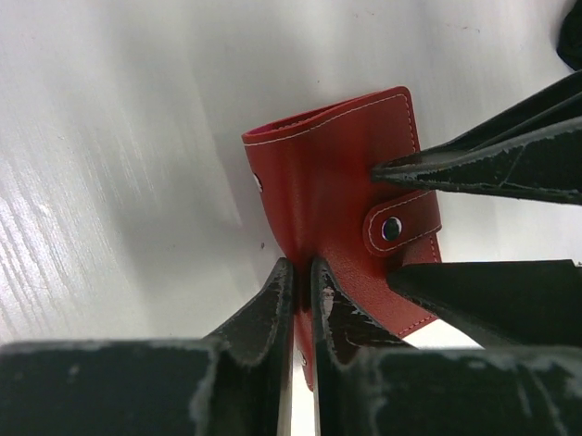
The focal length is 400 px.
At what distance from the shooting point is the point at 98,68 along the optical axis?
0.419 ft

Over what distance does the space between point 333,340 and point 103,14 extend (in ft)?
0.40

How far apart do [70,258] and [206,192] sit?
4.9 centimetres

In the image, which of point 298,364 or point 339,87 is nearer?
point 298,364

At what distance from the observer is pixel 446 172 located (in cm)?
11.5

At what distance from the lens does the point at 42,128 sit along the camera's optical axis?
0.407 feet

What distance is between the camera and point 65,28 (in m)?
0.12

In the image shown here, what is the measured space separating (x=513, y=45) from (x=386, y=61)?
8.1 cm

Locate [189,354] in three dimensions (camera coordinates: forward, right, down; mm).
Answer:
(33, -8, 11)

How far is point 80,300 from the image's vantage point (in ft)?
0.44

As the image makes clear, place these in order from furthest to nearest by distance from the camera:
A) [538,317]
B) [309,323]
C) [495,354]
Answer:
[538,317], [309,323], [495,354]

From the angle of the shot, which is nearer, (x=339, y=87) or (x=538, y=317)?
(x=538, y=317)

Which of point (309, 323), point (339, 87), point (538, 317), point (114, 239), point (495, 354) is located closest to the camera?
point (495, 354)

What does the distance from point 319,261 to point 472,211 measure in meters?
0.11

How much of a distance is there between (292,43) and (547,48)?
15.0cm

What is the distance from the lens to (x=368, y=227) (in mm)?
151

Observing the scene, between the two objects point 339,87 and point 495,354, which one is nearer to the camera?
point 495,354

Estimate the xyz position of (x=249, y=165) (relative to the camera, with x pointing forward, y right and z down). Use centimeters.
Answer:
(13.9, -1.4, -1.8)

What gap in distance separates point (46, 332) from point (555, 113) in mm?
170

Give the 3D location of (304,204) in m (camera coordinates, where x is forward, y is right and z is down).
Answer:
(0.139, 0.005, -0.005)

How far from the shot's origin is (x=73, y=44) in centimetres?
12.4

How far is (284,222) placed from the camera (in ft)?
0.46

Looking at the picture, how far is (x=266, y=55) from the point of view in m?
0.15
